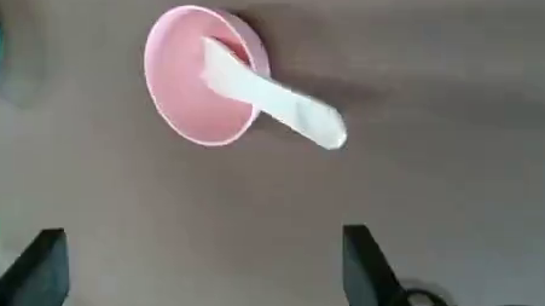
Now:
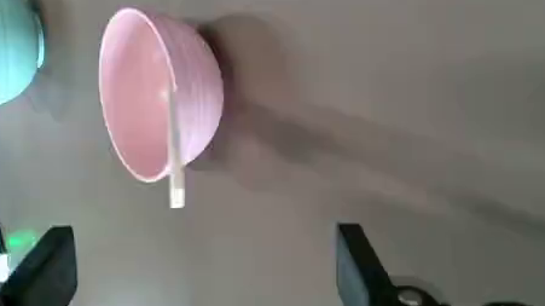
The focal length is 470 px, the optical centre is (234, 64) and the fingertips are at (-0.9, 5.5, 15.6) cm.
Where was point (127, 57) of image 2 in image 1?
[177, 46]
